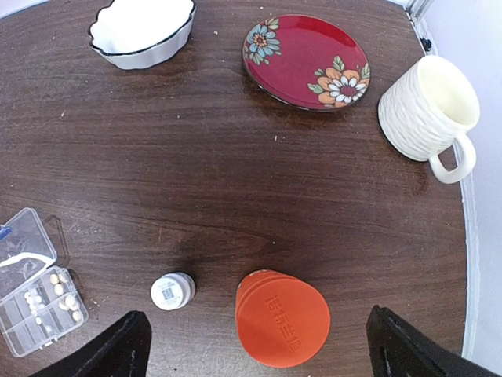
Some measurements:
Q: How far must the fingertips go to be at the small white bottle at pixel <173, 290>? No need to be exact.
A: 4 inches
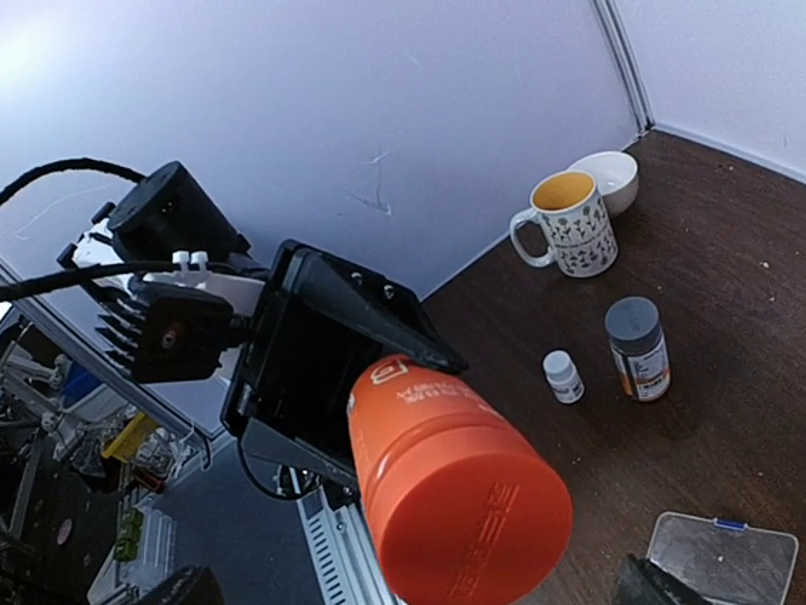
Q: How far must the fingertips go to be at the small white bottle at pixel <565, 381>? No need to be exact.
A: 17 inches
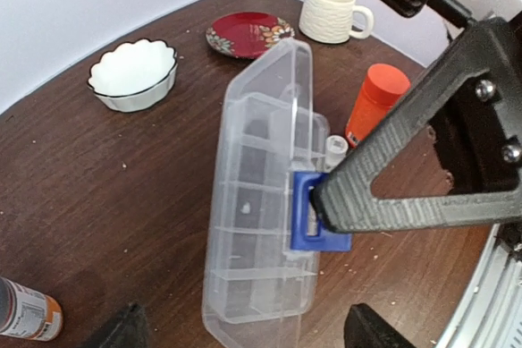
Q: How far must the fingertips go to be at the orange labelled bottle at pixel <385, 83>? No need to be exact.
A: 11 inches
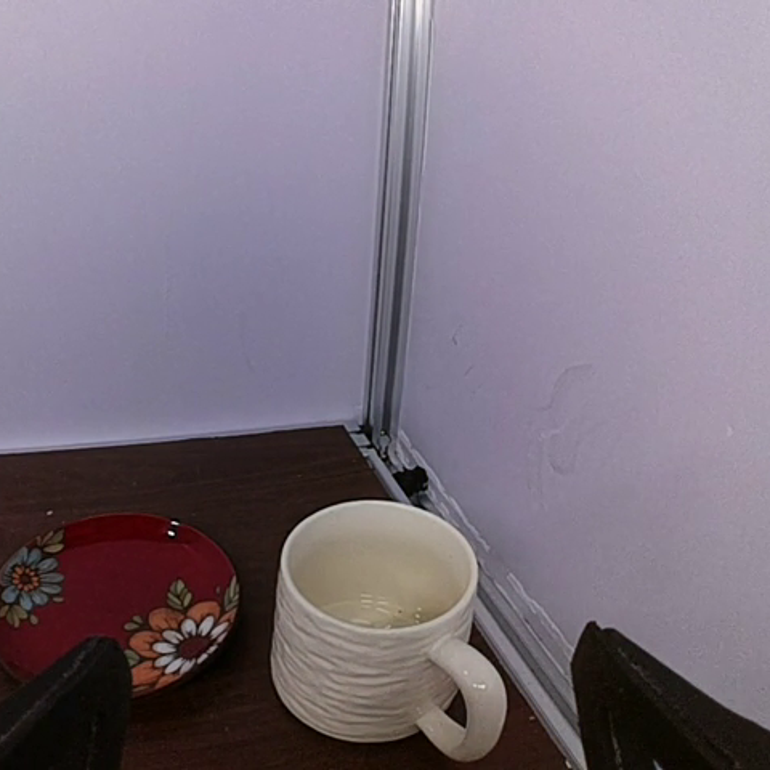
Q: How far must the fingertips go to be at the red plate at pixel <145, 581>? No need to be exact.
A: 10 inches
